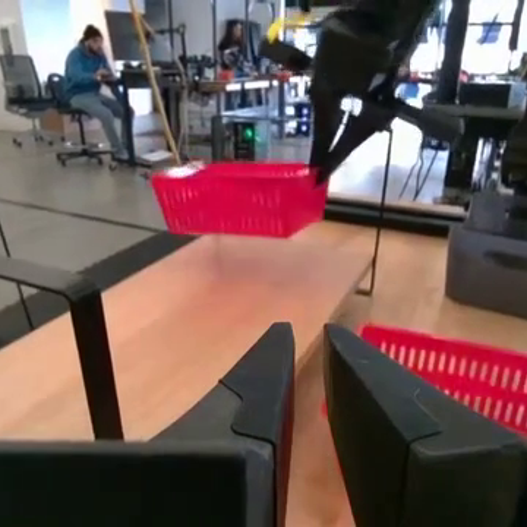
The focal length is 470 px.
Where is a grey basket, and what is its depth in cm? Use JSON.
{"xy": [518, 261], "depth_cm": 46.9}
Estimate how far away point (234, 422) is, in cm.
6.4
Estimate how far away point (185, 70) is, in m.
4.53
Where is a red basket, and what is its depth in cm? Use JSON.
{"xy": [220, 198], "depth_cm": 44.3}
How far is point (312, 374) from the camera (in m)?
0.40
